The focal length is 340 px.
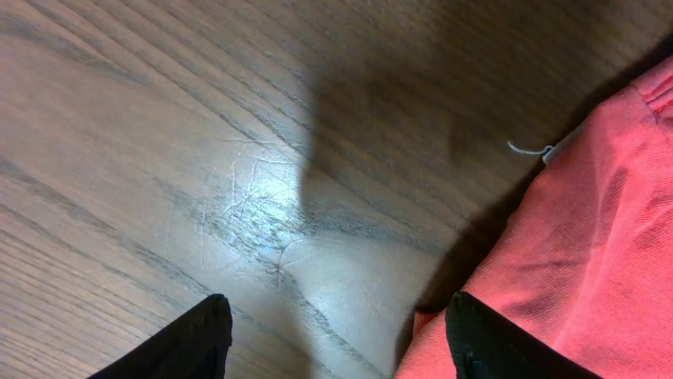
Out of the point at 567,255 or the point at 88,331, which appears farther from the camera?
the point at 88,331

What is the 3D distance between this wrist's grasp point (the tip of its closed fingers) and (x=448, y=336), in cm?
3.3

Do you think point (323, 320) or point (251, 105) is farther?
point (323, 320)

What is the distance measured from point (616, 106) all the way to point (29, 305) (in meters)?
0.27

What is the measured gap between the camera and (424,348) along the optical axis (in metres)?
0.15

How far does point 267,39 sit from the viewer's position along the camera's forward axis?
0.13m

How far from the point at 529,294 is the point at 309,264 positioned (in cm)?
9.3

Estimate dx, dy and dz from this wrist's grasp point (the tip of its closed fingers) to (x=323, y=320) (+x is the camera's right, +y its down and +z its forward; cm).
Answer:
(-0.6, 2.7, 6.4)

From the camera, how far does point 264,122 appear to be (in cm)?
13.4

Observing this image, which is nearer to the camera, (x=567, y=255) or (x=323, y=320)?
(x=567, y=255)

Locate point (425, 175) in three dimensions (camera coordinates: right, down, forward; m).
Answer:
(0.035, -0.006, 0.137)

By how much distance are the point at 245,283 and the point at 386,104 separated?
0.10m

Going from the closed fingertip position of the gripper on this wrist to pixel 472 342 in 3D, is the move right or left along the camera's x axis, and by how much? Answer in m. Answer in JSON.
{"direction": "right", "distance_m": 0.032}

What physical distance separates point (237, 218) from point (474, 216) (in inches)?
3.94

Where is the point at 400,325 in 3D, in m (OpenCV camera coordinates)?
(0.028, 0.063, 0.158)

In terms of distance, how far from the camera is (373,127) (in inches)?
5.23

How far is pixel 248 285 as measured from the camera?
0.16 metres

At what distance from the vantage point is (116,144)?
140mm

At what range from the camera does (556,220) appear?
0.430 ft

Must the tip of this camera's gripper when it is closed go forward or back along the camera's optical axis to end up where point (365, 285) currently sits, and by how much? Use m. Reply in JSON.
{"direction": "forward", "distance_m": 0.057}

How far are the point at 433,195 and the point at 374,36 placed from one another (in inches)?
2.56

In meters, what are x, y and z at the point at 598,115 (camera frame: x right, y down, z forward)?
(0.095, -0.027, 0.123)

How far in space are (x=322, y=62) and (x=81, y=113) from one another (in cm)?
10.0

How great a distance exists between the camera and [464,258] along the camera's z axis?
146mm

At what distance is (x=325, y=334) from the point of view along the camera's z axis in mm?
161

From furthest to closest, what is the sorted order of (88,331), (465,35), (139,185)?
(88,331) → (139,185) → (465,35)

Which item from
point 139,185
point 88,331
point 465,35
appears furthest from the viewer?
point 88,331
